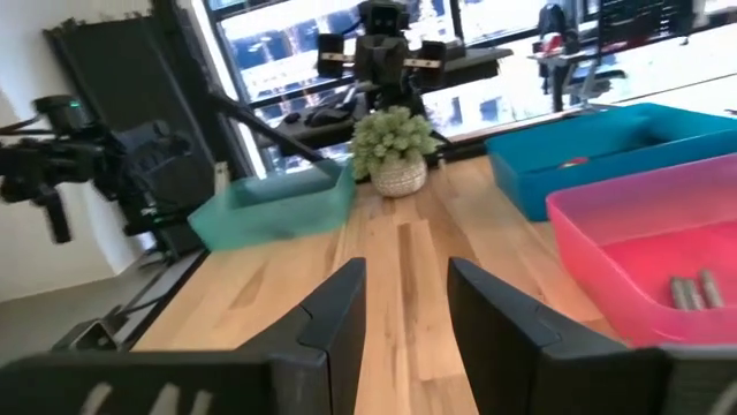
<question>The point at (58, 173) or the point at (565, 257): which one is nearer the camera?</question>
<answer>That would be the point at (565, 257).</answer>
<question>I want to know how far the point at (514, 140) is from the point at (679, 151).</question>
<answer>0.218 meters or so.</answer>
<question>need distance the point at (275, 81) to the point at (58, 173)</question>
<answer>Just about 2.655 meters.</answer>
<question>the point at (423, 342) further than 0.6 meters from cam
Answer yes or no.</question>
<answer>No.</answer>
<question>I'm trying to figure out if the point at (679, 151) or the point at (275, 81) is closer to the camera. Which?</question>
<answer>The nearer one is the point at (679, 151).</answer>
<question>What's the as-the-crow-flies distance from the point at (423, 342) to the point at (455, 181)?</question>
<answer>approx 0.373 meters</answer>
